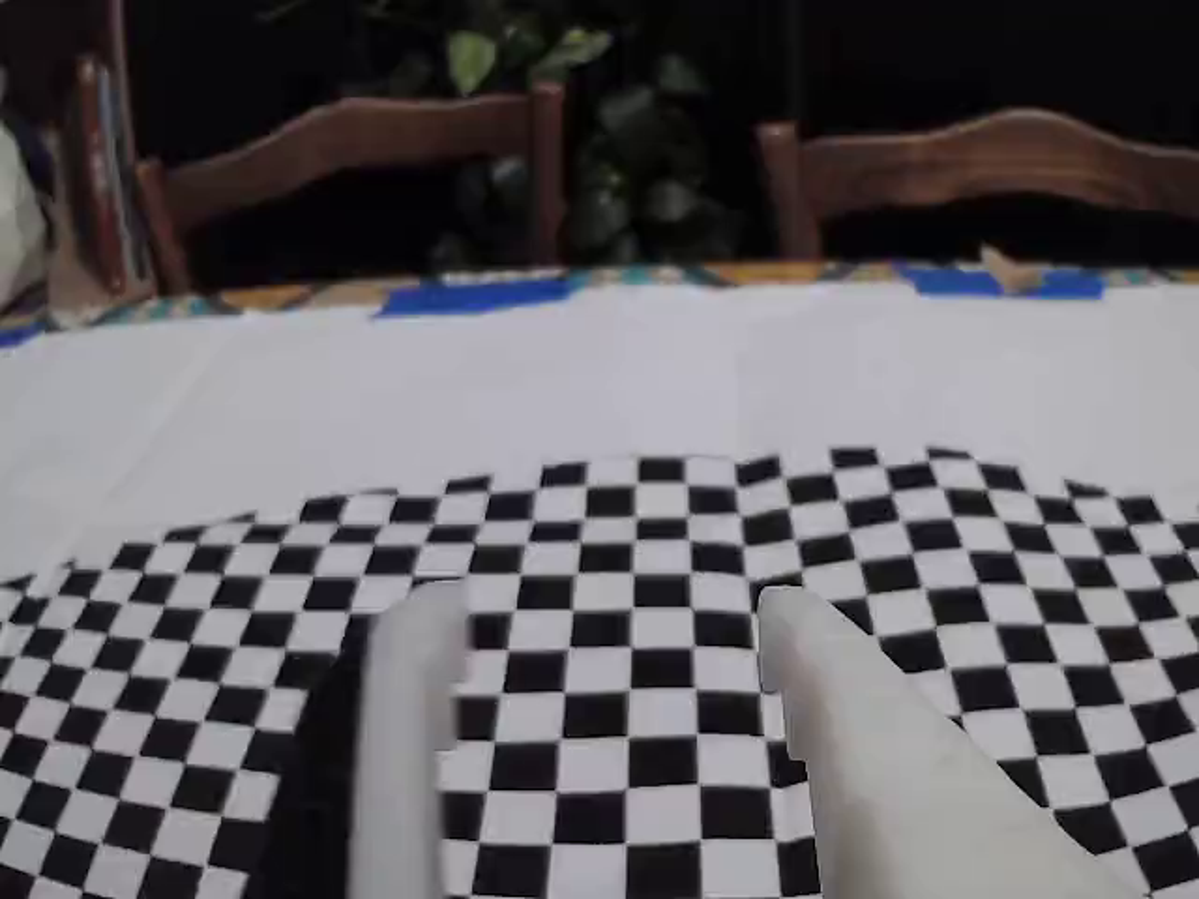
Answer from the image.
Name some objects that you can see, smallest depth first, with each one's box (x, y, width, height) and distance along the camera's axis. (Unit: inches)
- black white checkered cloth: [0, 450, 1199, 449]; 11.5 in
- white paper sheet: [0, 285, 1199, 292]; 18.5 in
- blue tape: [377, 277, 194, 41]; 23.6 in
- blue tape: [0, 324, 43, 26]; 23.7 in
- blue tape: [897, 266, 208, 34]; 23.7 in
- wooden chair: [759, 109, 440, 151]; 26.7 in
- wooden chair: [137, 84, 427, 208]; 29.8 in
- green leafy plant: [343, 0, 397, 268]; 40.0 in

